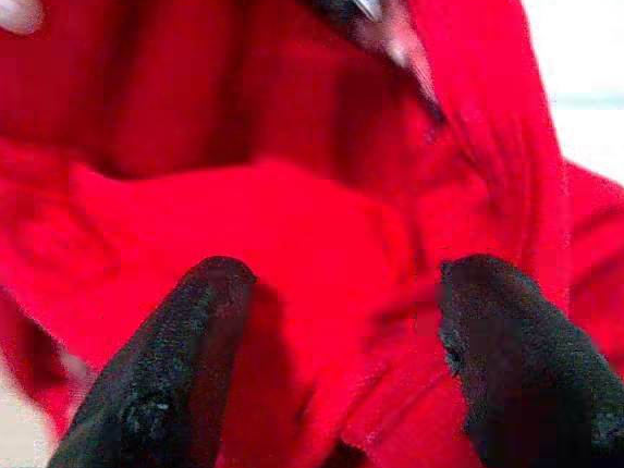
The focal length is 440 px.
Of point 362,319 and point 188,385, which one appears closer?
point 188,385

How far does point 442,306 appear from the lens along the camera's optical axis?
0.311 feet

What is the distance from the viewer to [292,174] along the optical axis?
14.7cm

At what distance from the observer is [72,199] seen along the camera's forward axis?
0.121 meters

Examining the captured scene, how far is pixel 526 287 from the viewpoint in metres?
0.080

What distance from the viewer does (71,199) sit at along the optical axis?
0.121m

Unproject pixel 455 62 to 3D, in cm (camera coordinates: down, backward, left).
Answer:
(-4.7, -11.9, -3.9)

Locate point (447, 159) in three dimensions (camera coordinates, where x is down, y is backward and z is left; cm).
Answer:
(-2.3, -13.3, -4.1)

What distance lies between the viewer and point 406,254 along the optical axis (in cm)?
12.9

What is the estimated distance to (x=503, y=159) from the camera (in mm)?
119

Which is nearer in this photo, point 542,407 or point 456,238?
point 542,407

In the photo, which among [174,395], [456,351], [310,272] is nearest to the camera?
[174,395]

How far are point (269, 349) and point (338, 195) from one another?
0.191 feet

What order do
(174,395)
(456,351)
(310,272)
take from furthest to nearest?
(310,272)
(456,351)
(174,395)

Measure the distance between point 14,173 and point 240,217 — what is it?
6.2 centimetres

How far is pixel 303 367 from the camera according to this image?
105 millimetres

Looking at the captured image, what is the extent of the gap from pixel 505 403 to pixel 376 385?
1.38 inches

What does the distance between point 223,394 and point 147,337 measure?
0.019 meters

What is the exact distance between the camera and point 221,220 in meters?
0.129

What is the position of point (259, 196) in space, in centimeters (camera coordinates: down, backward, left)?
(-1.2, -13.9, 1.7)

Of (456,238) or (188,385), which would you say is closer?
(188,385)

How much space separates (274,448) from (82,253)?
0.068 meters

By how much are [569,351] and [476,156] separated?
0.072 m
